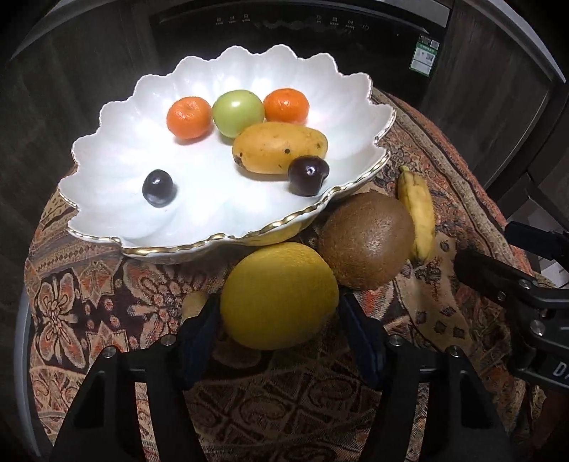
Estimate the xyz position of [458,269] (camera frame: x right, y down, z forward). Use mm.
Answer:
(95, 15, 89)

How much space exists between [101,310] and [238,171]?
163mm

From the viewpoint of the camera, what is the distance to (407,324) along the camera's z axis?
0.123 m

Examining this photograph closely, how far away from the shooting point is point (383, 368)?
0.208ft

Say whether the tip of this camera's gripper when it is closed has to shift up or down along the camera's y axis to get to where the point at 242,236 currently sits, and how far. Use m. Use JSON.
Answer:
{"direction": "up", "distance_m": 0.037}

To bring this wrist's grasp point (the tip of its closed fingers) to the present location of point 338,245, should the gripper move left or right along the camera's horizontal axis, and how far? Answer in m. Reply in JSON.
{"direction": "right", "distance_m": 0.030}

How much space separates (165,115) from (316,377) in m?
0.292

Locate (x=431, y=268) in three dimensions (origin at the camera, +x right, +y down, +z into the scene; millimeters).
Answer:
(115, 21, 139)

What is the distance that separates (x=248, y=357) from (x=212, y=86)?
0.290m

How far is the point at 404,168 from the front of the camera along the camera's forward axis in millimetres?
178

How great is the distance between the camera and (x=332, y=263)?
0.117 m

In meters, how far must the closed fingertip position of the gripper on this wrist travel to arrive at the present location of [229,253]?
0.049

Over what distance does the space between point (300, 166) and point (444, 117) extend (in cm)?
45.4

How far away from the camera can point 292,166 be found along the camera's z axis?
139mm

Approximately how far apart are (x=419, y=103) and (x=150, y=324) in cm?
55.2

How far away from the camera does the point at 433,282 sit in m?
0.134

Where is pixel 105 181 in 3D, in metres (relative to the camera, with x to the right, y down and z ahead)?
(-0.156, -0.053, 0.141)

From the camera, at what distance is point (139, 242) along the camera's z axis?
98 mm

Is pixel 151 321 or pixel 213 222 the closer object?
pixel 151 321

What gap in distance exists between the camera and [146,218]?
0.483 feet

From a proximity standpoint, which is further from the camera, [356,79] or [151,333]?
[356,79]

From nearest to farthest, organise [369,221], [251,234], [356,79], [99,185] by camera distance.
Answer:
[251,234] → [369,221] → [99,185] → [356,79]

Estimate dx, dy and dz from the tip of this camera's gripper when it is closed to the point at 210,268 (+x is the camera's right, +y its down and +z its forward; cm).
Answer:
(-4.8, -1.6, 1.3)

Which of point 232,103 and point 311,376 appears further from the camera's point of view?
point 232,103

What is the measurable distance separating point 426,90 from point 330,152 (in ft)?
1.193

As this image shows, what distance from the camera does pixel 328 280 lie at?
0.102 meters

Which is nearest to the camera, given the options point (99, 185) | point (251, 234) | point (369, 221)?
point (251, 234)
